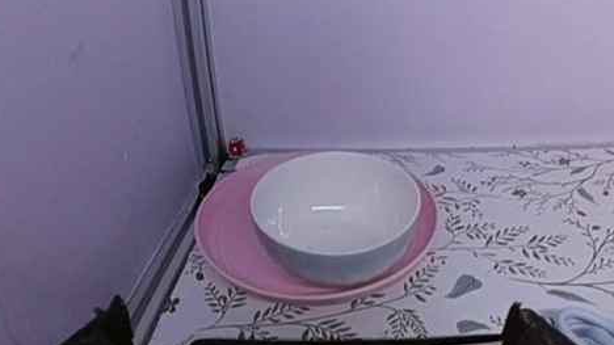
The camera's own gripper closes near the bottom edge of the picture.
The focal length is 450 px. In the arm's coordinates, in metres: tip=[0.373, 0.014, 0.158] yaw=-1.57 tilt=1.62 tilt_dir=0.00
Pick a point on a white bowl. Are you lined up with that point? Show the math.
White bowl: pixel (336, 214)
Spot straight below the gripper: below the picture
Gap right in the picture ~ 0.007 m
Gap up in the picture ~ 0.211 m
Picture right, in the arm's axes = (cos(yaw), sin(yaw)) = (cos(-1.57), sin(-1.57)) = (0.001, -1.000)
Picture up, in the arm's axes = (-sin(yaw), cos(yaw)) = (1.000, 0.001)
Move = gap right * picture right + gap up * picture up = 0.007 * (0.001, -1.000) + 0.211 * (1.000, 0.001) = (0.211, -0.007) m
Goal = tip + move = (0.373, 0.014) + (0.211, -0.007) = (0.584, 0.007) m
Distance to move = sqrt(0.211**2 + (-0.007)**2) = 0.211 m
Lined up (within 0.02 m)? 0.211 >= 0.02, so no
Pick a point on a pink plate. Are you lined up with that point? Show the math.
Pink plate: pixel (234, 253)
Spot straight below the gripper: below the picture
Gap right in the picture ~ -0.071 m
Gap up in the picture ~ 0.190 m
Picture right, in the arm's axes = (cos(yaw), sin(yaw)) = (cos(-1.57), sin(-1.57)) = (0.001, -1.000)
Picture up, in the arm's axes = (-sin(yaw), cos(yaw)) = (1.000, 0.001)
Move = gap right * picture right + gap up * picture up = -0.071 * (0.001, -1.000) + 0.190 * (1.000, 0.001) = (0.190, 0.071) m
Goal = tip + move = (0.373, 0.014) + (0.190, 0.071) = (0.563, 0.085) m
Distance to move = sqrt(0.190**2 + 0.071**2) = 0.203 m
Lined up (within 0.02 m)? 0.203 >= 0.02, so no
